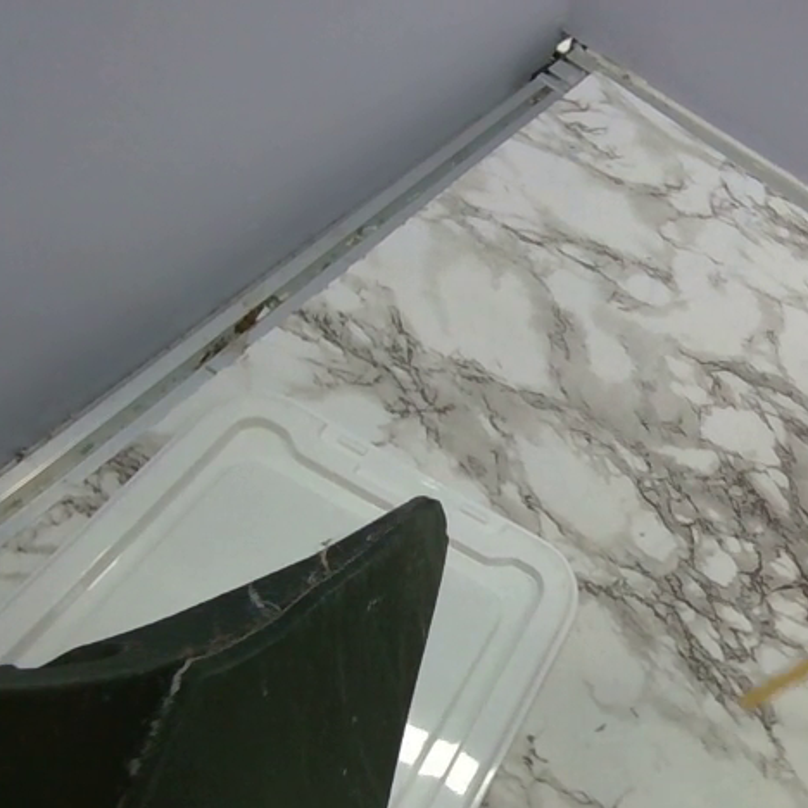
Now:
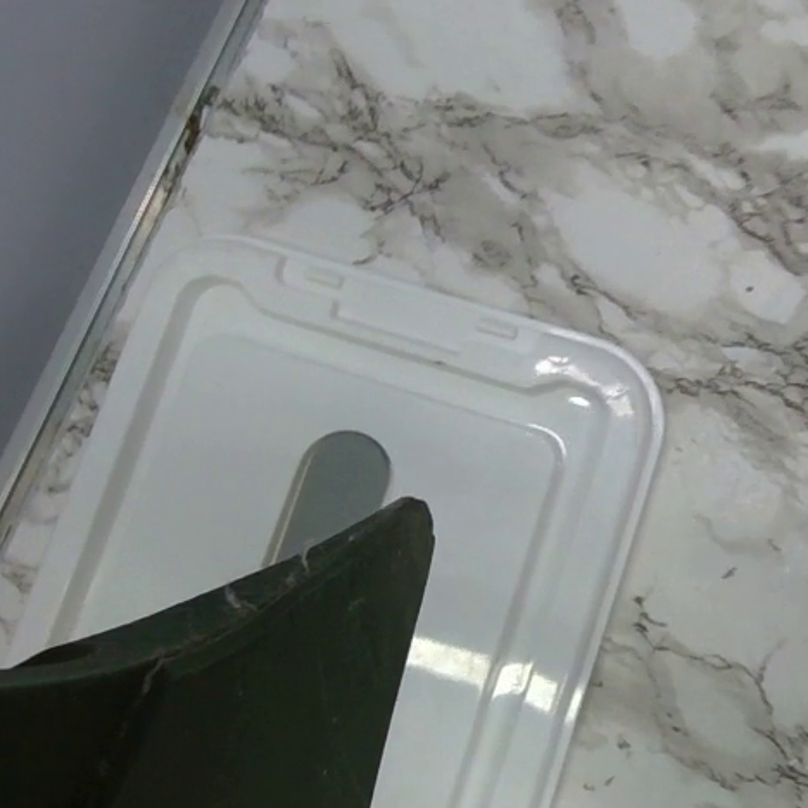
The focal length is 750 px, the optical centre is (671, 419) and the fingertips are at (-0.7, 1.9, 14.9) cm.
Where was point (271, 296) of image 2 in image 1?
[310, 446]
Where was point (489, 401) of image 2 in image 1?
[456, 562]
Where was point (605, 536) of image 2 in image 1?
[522, 678]
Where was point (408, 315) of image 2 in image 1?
[410, 488]
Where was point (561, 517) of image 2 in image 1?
[494, 656]
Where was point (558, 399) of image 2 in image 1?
[507, 572]
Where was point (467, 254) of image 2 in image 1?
[455, 461]
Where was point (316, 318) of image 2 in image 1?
[341, 471]
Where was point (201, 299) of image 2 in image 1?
[240, 434]
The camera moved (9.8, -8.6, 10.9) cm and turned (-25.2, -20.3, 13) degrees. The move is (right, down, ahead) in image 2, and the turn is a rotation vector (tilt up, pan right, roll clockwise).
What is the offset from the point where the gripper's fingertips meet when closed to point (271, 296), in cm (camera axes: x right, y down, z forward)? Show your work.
Same point in image 1: (310, 446)
Lens distortion: small
Corrected for the turn = (310, 446) rotated by (25.2, 20.3, -13) degrees = (567, 164)
Shift in x = 567 − 271 = 296 px
Pixels from centre = 567 − 671 = -104 px
Depth = (focal length × move right − pixels from centre × move ahead) / shift = (750 × 9.8 − (-104) × 10.9) / 296 = (7350 − (-1133.6)) / 296 = 8483.6 / 296 = 28.7 cm
Right of the camera ≈ -15.5 cm
Down from the camera ≈ -4.8 cm
Offset = (right, down, depth) − fingertips = (-15.5, -4.8, 28.7) − (-0.7, 1.9, 14.9) = (-14.8, -6.7, 13.8) cm
Between the fingers? no
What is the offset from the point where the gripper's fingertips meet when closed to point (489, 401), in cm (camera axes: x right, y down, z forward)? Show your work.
Same point in image 1: (456, 562)
Lens distortion: small
Corrected for the turn = (456, 562) rotated by (25.2, 20.3, -13) degrees = (728, 240)
Shift in x = 728 − 489 = 239 px
Pixels from centre = 728 − 671 = 57 px
Depth = (focal length × move right − pixels from centre × move ahead) / shift = (750 × 9.8 − 57 × 10.9) / 239 = (7350 − 621.3) / 239 = 6728.7 / 239 = 28.2 cm
Right of the camera = (x − centre x) × depth / focal length = (489 − 671) × 28.2 / 750 = -6.8 cm
Down from the camera = (y − centre y) × depth / focal length = (401 − 419) × 28.2 / 750 = -0.7 cm
Offset = (right, down, depth) − fingertips = (-6.8, -0.7, 28.2) − (-0.7, 1.9, 14.9) = (-6.1, -2.6, 13.3) cm
Between the fingers? no
